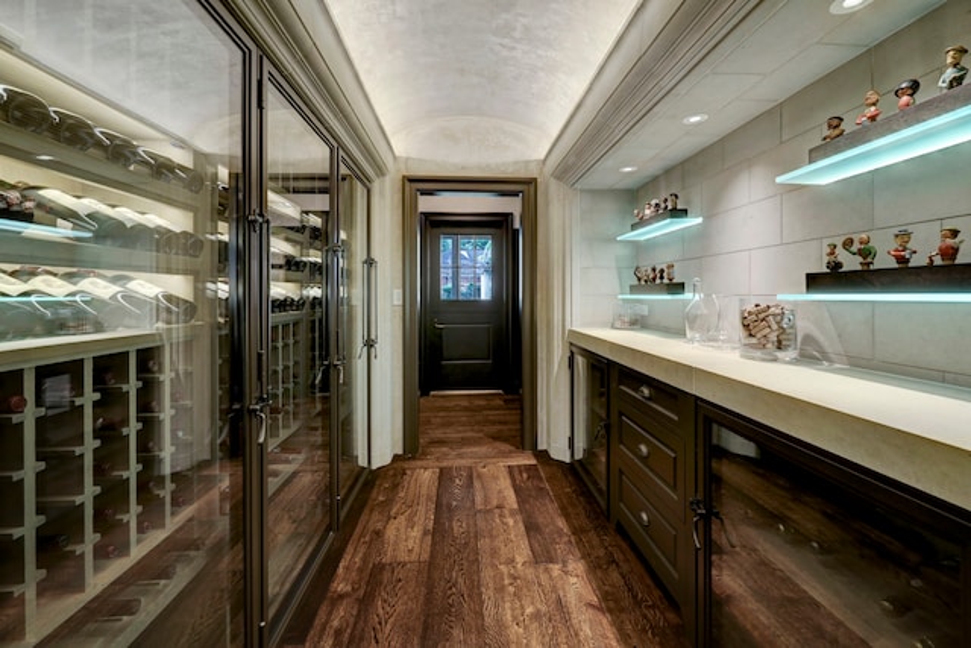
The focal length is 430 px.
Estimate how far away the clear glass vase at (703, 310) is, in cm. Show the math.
Edges: (699, 278), (693, 342)
Real span: about 30.6 cm
Span in the image = sqrt((699 - 693)^2 + (342 - 278)^2) = 64 px
Depth = focal length * real span / span in the image = 430 * 30.6 / 64 = 205.6 cm
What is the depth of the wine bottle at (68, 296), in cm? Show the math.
Edges: (7, 276), (116, 330)
Real span: about 22.4 cm
Span in the image = sqrt((116 - 7)^2 + (330 - 276)^2) = 122 px
Depth = focal length * real span / span in the image = 430 * 22.4 / 122 = 79.0 cm
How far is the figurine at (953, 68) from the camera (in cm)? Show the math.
Edges: (960, 45), (950, 89)
Real span: about 10.9 cm
Span in the image = sqrt((960 - 950)^2 + (89 - 45)^2) = 45 px
Depth = focal length * real span / span in the image = 430 * 10.9 / 45 = 104.2 cm
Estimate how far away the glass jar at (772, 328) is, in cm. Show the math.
Edges: (769, 302), (769, 360)
Real span: about 21.1 cm
Span in the image = 360 - 302 = 58 px
Depth = focal length * real span / span in the image = 430 * 21.1 / 58 = 156.4 cm
